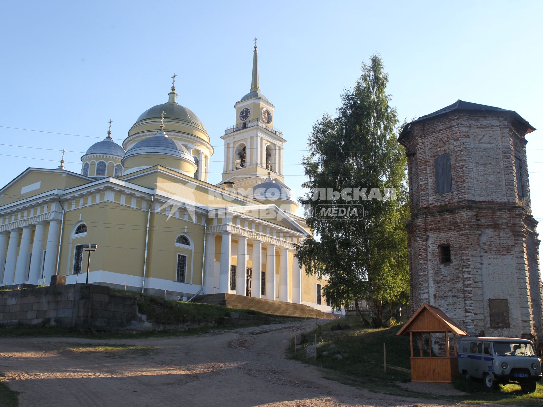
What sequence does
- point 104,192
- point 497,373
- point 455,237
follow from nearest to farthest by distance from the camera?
point 497,373 → point 455,237 → point 104,192

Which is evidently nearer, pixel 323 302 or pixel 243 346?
pixel 243 346

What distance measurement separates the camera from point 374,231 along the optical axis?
2134 cm

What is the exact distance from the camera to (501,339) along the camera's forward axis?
14405mm

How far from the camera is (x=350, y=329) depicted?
20984 millimetres

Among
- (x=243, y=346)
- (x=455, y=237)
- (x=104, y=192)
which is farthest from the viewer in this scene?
(x=104, y=192)

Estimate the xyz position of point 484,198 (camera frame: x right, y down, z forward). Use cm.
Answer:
(739, -16, 1827)

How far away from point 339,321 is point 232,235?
1287cm

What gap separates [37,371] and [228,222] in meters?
22.3

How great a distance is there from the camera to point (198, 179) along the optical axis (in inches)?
1719

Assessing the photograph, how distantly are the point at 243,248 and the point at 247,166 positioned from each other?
18.8m

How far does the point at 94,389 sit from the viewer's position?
40.6 feet

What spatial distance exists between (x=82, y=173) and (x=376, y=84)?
3267 centimetres

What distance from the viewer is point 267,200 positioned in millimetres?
45471

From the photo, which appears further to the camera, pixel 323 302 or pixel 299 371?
pixel 323 302

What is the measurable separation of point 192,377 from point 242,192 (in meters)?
37.5

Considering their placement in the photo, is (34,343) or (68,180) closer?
(34,343)

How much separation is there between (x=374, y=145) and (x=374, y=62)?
4165 mm

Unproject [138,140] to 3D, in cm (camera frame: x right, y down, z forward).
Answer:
(-1148, -547, 4556)

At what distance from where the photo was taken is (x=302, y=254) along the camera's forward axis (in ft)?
74.1

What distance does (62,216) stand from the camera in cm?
3313

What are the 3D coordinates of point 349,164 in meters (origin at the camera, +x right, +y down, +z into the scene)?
(3.28, -1.63, 22.11)

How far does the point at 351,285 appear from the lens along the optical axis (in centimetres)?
2067
